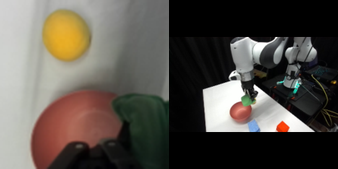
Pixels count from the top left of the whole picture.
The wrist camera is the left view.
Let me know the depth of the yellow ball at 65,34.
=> Somewhere near 259 mm.
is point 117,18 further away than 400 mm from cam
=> No
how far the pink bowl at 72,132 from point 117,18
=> I get 197 mm.
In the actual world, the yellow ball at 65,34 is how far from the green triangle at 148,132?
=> About 171 mm.
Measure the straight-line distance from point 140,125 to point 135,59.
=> Estimated: 188 mm.
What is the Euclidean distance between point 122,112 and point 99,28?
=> Best guess: 194 mm.
